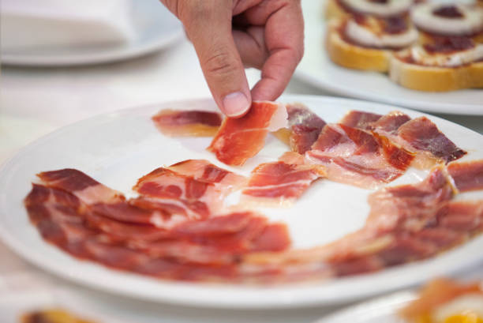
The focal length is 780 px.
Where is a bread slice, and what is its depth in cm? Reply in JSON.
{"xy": [354, 51], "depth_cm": 53.3}
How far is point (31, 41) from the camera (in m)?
0.55
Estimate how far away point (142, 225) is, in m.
0.35
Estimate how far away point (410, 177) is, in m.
0.39
